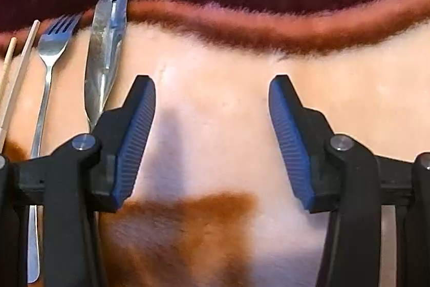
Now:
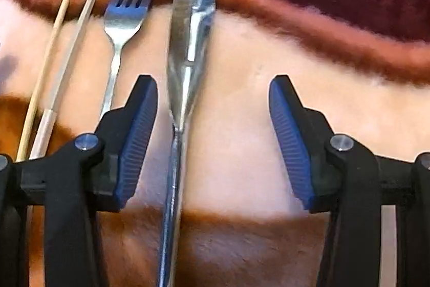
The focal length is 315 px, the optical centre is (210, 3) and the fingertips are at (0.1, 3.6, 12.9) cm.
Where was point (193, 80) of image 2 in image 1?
[107, 85]
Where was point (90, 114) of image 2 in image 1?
[31, 127]
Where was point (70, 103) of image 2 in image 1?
[17, 120]
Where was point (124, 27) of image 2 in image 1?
[53, 50]
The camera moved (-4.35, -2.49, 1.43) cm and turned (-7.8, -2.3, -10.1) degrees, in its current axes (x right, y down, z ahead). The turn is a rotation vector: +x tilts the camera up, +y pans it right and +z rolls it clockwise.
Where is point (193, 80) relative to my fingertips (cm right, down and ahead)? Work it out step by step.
In image 1: (107, 85)
Lens distortion: too large to triangulate
Estimated depth: about 14.4 cm
Right of the camera = (x - centre x) * depth / focal length = (193 - 210) * 14.4 / 315 = -0.8 cm
Down from the camera = (y - centre y) * depth / focal length = (80 - 3) * 14.4 / 315 = 3.5 cm
From the fingertips = (right, down, depth) - fingertips = (-0.8, 3.5, 14.4) - (0.1, 3.6, 12.9) = (-0.9, -0.1, 1.5) cm
Between the fingers? maybe
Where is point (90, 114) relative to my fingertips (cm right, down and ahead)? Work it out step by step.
In image 1: (31, 127)
Lens distortion: too large to triangulate
Estimated depth: about 14.4 cm
Right of the camera: about -6.1 cm
Down from the camera: about 5.6 cm
From the fingertips = (right, down, depth) - fingertips = (-6.1, 5.6, 14.4) - (0.1, 3.6, 12.9) = (-6.2, 2.0, 1.5) cm
Between the fingers? no
